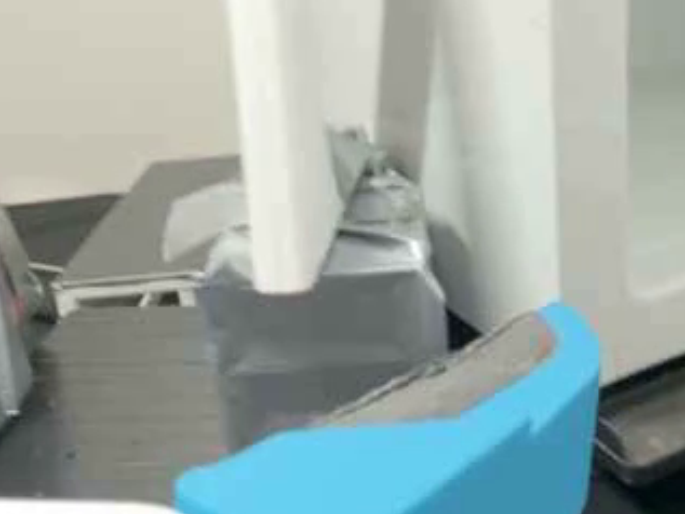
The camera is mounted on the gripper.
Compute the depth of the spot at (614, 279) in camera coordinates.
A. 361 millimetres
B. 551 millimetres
A
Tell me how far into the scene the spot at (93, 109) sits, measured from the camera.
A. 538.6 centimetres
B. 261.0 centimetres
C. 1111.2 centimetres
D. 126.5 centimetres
D
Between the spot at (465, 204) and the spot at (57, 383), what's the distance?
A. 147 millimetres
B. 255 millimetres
B
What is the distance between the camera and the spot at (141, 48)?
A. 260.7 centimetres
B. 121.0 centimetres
B
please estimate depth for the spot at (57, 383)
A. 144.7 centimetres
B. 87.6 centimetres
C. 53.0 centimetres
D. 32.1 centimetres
C
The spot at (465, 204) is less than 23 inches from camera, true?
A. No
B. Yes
B
